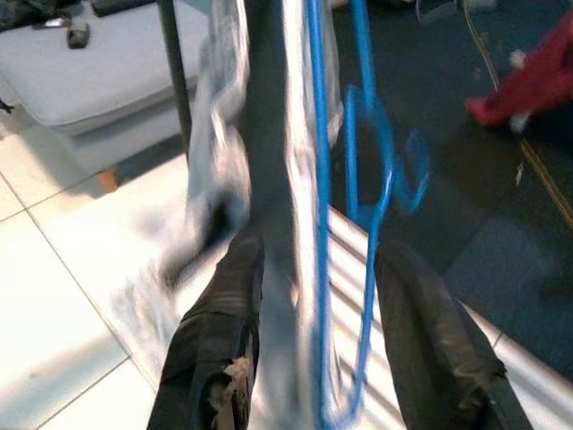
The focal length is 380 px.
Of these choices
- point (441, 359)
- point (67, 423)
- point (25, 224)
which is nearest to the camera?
point (441, 359)

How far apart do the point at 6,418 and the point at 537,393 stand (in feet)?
3.53

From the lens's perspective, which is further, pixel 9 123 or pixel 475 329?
pixel 9 123

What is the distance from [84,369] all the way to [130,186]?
508mm

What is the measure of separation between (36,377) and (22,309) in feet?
0.55

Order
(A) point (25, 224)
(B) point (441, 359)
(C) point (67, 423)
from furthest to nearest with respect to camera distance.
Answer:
1. (A) point (25, 224)
2. (C) point (67, 423)
3. (B) point (441, 359)

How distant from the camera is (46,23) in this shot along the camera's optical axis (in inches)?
36.32

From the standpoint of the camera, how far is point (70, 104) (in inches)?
30.79

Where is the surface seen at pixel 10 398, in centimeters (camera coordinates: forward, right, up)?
(74.7, -54.6, -36.4)

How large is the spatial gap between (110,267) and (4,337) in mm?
250

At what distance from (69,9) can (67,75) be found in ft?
0.87

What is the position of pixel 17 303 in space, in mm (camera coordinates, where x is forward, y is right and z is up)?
(860, -618, -202)

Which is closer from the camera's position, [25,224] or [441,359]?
[441,359]

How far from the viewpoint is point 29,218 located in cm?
100.2

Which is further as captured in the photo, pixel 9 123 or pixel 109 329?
pixel 9 123

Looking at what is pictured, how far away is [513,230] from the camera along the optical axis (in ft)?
3.43

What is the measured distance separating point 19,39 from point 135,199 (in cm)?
45.8

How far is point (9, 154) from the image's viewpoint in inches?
44.96

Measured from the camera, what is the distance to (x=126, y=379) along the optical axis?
77.3 cm

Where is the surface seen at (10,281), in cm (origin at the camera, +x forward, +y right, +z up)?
(89.0, -65.6, -15.9)

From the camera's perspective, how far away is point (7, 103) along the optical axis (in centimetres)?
110.7

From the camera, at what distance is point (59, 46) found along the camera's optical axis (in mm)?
874

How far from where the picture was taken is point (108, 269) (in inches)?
36.27
